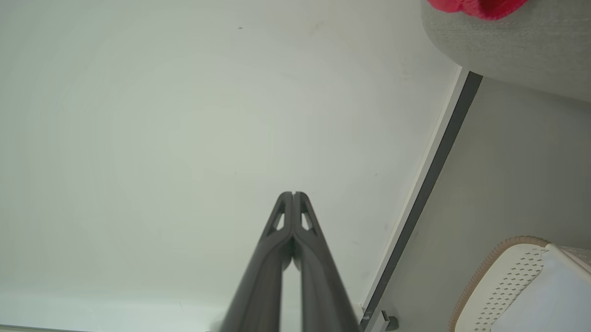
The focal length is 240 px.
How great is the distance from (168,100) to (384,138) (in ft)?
1.838

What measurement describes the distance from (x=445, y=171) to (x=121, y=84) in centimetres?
88.3

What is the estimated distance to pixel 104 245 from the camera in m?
0.765

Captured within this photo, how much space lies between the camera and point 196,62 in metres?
0.544

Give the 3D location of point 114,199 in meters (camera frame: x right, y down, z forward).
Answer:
(-0.544, 0.100, 0.690)

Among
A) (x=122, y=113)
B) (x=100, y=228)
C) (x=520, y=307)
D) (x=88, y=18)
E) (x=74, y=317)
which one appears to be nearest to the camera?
(x=520, y=307)

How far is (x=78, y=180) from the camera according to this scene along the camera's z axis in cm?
65.6

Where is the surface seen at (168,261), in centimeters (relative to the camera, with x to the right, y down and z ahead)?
(-45.8, 34.4, 81.2)

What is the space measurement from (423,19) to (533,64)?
0.560 ft

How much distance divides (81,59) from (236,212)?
528mm

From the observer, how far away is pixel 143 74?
0.548 m

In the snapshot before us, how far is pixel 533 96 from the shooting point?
46.3cm

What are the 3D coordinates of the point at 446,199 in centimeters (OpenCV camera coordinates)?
(43.8, 9.7, 67.4)

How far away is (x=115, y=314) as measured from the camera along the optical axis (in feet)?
3.044

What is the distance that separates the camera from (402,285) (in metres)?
0.830

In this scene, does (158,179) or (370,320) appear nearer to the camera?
(158,179)

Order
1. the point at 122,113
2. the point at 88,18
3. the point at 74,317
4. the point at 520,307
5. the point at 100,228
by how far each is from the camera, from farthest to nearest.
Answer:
the point at 74,317, the point at 100,228, the point at 122,113, the point at 88,18, the point at 520,307

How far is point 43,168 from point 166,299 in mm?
625

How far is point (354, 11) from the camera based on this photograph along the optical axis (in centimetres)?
51.8

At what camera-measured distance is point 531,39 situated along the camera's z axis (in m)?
0.180

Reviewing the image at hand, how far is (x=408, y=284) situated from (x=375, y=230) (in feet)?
0.767

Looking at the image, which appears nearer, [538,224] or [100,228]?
[538,224]

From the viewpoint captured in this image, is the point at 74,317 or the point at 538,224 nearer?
the point at 538,224
